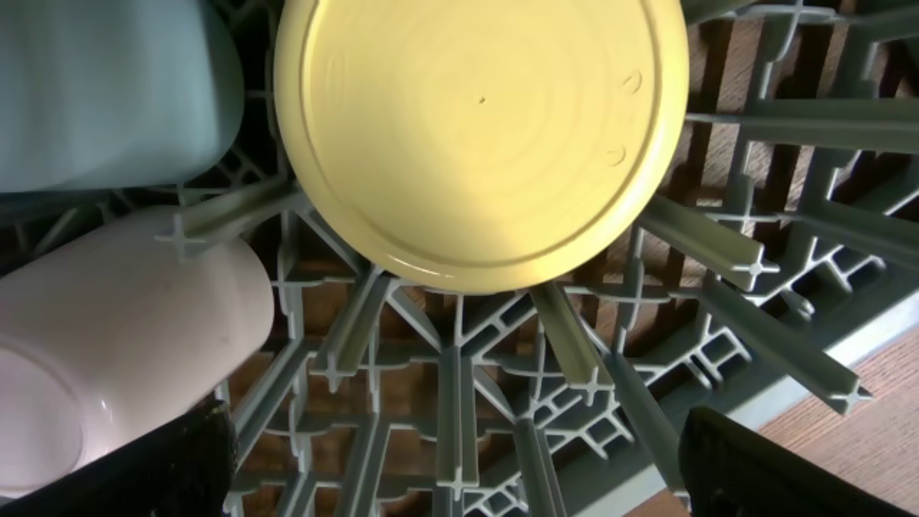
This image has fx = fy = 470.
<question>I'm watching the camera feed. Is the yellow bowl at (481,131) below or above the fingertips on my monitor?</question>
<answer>above</answer>
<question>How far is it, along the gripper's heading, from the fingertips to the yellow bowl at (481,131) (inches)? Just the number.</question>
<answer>1.6</answer>
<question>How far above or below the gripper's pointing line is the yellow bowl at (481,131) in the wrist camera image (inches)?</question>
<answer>2.1 up</answer>
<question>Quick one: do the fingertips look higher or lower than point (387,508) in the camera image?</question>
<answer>higher</answer>
